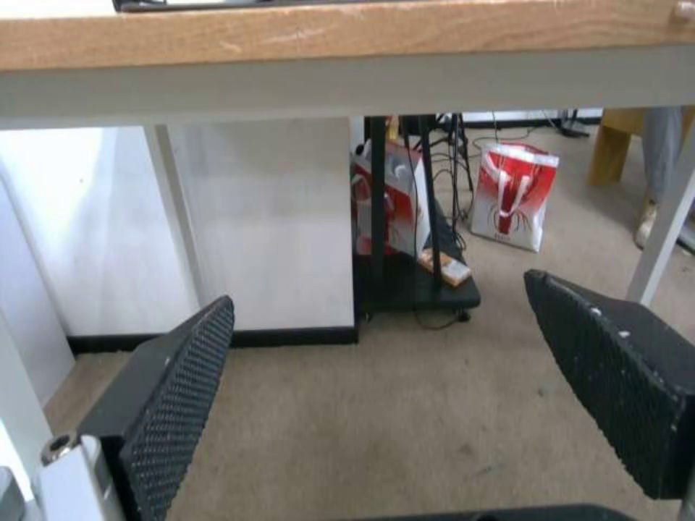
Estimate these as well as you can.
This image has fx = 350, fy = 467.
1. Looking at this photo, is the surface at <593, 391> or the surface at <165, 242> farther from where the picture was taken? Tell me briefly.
The surface at <165, 242>.
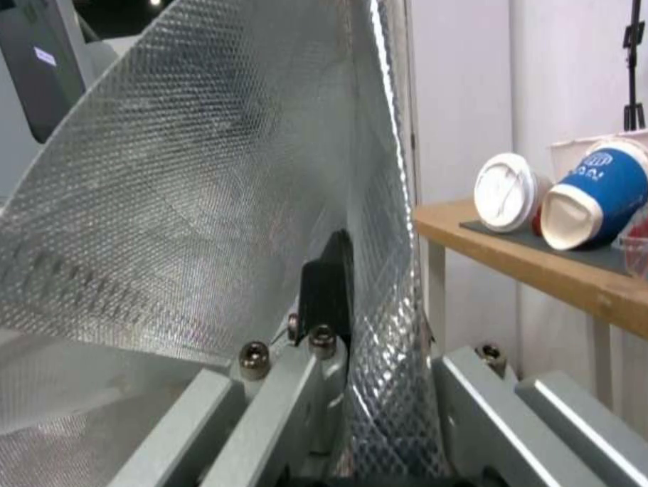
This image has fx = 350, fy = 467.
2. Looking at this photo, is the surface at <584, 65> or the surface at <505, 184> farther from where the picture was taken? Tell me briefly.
The surface at <584, 65>.
